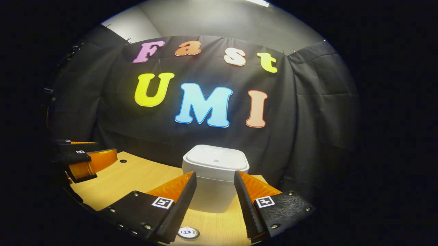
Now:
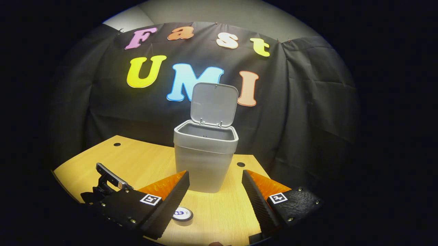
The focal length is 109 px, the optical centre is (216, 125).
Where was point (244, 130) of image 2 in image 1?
[253, 151]
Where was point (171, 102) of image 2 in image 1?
[180, 124]
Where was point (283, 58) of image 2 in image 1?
[290, 73]
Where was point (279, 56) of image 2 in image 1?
[286, 71]
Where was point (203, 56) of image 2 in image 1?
[211, 75]
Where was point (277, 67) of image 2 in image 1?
[285, 84]
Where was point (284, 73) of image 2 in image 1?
[292, 89]
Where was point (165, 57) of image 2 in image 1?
[172, 75]
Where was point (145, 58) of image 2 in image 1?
[153, 75]
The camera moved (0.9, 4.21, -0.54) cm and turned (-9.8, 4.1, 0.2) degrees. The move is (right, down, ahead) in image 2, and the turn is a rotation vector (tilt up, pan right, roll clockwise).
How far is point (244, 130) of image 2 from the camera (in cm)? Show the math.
Same point in image 1: (253, 151)
Lens distortion: too large to triangulate
Depth ≈ 79.1 cm
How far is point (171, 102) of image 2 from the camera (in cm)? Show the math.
Same point in image 1: (180, 124)
Lens distortion: too large to triangulate
Depth ≈ 66.2 cm
